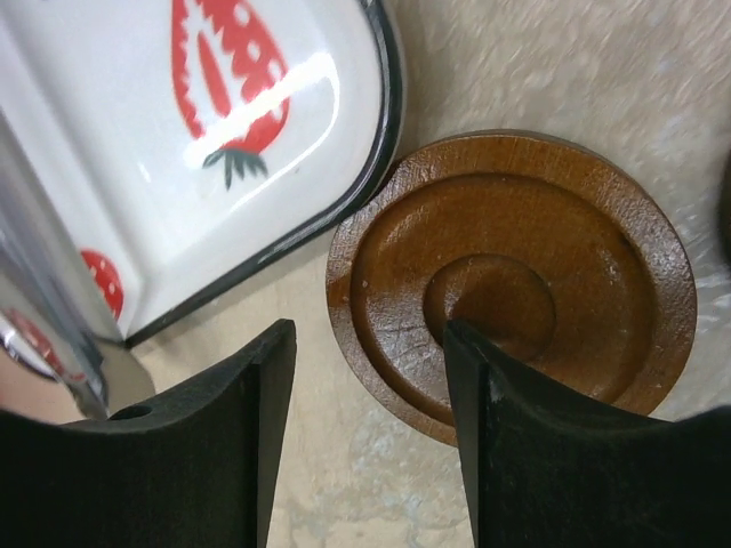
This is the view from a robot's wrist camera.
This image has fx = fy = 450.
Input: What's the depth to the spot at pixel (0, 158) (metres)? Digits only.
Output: 0.164
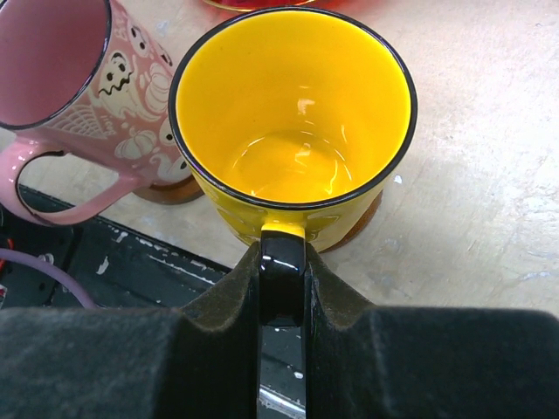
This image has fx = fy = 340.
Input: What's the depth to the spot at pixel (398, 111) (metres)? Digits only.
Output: 0.130
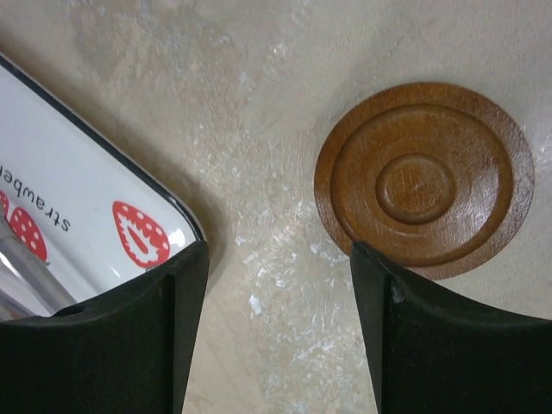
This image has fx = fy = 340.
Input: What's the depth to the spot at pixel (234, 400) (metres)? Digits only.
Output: 0.295
